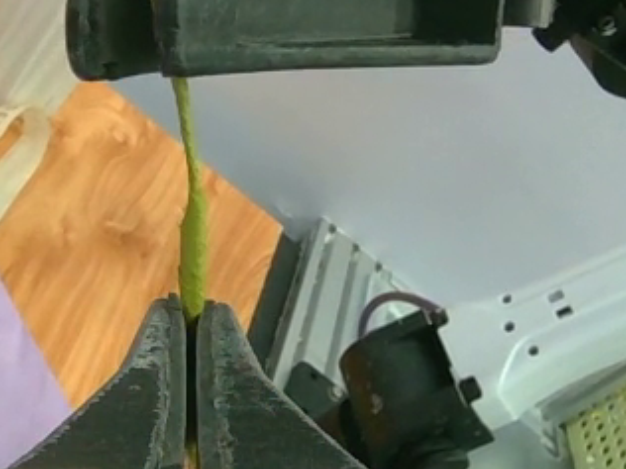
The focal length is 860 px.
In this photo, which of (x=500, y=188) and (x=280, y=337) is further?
(x=500, y=188)

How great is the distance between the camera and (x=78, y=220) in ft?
1.939

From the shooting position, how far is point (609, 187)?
778 mm

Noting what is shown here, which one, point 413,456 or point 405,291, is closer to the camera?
point 413,456

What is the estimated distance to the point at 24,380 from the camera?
456 millimetres

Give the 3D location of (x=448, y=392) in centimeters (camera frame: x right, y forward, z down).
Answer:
(7.3, 48.9, 8.7)

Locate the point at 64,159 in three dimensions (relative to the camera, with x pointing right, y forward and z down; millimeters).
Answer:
(-185, 620, -56)

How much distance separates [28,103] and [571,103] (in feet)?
1.454

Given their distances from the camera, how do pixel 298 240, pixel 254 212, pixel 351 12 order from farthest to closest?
pixel 298 240 → pixel 254 212 → pixel 351 12

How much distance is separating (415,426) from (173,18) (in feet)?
1.334

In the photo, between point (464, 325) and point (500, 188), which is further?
point (500, 188)

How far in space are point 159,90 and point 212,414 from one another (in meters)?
0.721

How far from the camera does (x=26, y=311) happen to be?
0.505 meters

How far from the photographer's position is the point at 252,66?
0.402 ft

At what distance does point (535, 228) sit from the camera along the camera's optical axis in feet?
2.657

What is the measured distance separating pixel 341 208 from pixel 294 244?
6.4 cm

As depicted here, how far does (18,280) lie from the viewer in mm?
515

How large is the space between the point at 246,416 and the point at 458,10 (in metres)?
0.101

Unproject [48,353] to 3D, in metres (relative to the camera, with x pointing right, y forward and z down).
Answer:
(-0.158, 0.498, 0.071)

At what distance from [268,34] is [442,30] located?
5.2 centimetres

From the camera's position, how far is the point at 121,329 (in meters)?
0.553

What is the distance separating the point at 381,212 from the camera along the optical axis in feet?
2.714

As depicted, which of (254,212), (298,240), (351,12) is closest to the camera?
(351,12)
